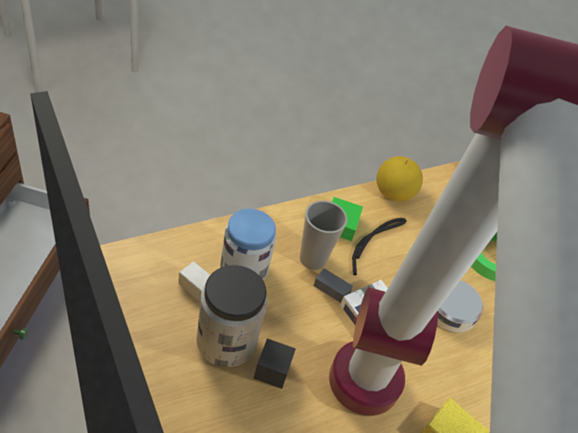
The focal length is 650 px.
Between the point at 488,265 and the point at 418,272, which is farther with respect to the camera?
the point at 488,265

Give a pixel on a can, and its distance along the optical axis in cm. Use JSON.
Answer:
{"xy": [460, 309], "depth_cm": 101.3}

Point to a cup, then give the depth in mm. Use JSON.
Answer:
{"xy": [318, 239], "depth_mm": 991}

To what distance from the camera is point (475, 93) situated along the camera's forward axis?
1.689 ft

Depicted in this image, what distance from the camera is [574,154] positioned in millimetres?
428

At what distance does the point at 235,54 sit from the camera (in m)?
2.785

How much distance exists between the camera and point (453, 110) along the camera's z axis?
9.107 ft

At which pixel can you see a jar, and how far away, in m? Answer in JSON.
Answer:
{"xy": [230, 315], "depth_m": 0.822}

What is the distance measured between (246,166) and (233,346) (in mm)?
1524

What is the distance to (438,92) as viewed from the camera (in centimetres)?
284.4

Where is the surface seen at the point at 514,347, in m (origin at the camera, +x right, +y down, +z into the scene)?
(0.134, 0.078, 0.388)

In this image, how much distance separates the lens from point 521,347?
15.16 inches

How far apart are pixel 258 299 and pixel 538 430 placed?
51.4 cm

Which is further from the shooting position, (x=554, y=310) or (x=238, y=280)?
(x=238, y=280)

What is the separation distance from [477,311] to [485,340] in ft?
0.166

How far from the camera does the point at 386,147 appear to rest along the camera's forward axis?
8.359ft

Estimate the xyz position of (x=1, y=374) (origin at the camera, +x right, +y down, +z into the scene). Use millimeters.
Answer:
(-751, 415, 1704)

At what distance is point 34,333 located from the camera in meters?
1.796

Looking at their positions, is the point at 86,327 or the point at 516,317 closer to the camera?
the point at 516,317

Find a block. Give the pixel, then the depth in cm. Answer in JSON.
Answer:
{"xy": [193, 279], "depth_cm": 97.1}

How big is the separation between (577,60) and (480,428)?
0.592 meters
